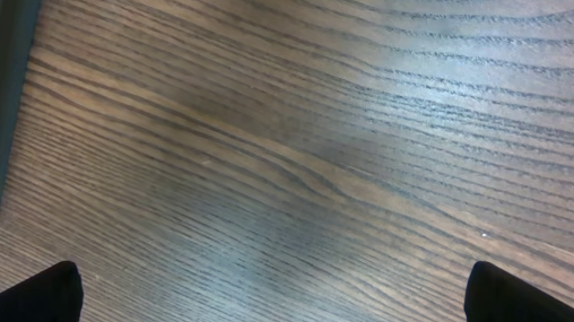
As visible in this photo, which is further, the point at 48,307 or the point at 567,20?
the point at 567,20

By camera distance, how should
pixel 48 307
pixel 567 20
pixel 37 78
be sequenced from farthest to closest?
pixel 37 78, pixel 567 20, pixel 48 307

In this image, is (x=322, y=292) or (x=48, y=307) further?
(x=322, y=292)

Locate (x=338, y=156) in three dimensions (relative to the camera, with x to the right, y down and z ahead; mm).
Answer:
(26, -2, 188)

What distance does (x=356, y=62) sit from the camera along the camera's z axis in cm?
17.8

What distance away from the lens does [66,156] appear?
20.4cm

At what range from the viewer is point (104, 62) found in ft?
0.626

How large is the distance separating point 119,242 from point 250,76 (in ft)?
0.407

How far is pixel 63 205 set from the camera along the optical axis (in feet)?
0.691

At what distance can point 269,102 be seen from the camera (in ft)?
0.611

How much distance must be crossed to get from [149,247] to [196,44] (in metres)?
0.118

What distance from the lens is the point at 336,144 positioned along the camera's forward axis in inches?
7.37

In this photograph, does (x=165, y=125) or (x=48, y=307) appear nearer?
(x=48, y=307)

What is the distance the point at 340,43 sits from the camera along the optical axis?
0.177 meters

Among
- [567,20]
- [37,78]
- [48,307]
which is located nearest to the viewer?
[48,307]

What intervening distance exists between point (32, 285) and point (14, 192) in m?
0.174

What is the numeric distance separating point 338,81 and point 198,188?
0.306 feet

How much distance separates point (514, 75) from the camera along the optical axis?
6.81 inches

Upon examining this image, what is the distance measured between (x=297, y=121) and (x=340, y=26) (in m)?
0.050

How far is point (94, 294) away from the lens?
221mm

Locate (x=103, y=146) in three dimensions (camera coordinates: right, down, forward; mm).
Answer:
(-103, -8, 201)

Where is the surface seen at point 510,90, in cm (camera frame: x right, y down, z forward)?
(10.4, -3.3, 17.4)

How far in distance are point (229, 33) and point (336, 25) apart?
0.052 metres
